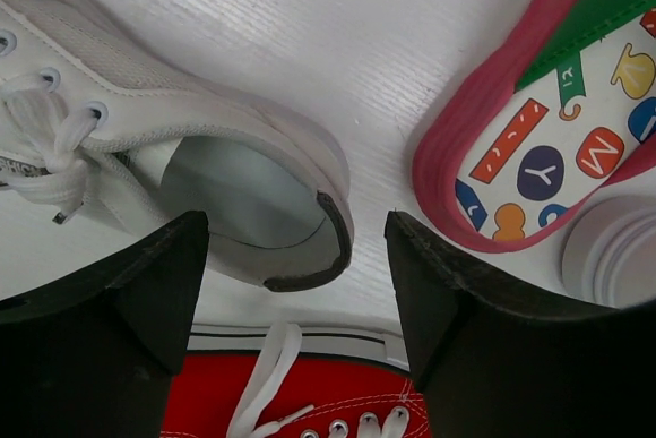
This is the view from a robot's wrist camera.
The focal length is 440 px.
Prompt: Tell me if the white sneaker at x=174, y=143 is further right than the fingers. Write 1 for yes and 0 for no.
Response: 0

Prompt: How far ahead of the fingertips is the white sneaker at x=174, y=143, measured along the gripper's pointing direction? No need to be exact. Say it as you would aloud.
Response: two centimetres

